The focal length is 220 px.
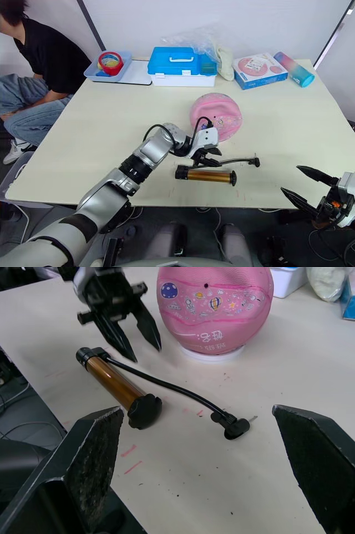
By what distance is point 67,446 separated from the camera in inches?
2.50

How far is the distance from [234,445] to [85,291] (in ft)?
0.826

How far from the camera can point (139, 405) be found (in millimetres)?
244

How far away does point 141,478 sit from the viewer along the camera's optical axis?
225mm

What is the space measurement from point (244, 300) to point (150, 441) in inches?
8.41

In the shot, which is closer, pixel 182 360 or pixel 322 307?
pixel 182 360

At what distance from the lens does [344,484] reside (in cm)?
6.1

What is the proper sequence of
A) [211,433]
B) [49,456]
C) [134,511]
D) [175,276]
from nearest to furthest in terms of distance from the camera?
[49,456] < [134,511] < [211,433] < [175,276]

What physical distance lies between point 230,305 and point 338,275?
1.131ft

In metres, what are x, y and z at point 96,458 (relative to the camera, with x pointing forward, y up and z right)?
(0.072, -0.020, -0.027)

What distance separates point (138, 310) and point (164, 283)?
69 mm

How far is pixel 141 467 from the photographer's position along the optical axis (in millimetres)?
234

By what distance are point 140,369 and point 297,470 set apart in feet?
0.972

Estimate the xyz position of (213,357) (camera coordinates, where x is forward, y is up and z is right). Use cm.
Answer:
(34.8, 6.6, 5.7)

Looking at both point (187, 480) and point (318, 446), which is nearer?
point (318, 446)

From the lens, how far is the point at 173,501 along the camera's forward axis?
0.682ft

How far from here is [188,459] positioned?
0.781ft

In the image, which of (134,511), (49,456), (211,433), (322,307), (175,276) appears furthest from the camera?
(322,307)

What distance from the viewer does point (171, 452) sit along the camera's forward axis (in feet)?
0.802

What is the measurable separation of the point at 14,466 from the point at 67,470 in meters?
0.434

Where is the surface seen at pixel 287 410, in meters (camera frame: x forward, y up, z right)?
(0.089, -0.005, 0.046)

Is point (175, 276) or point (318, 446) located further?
point (175, 276)

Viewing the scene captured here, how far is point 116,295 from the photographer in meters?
0.249
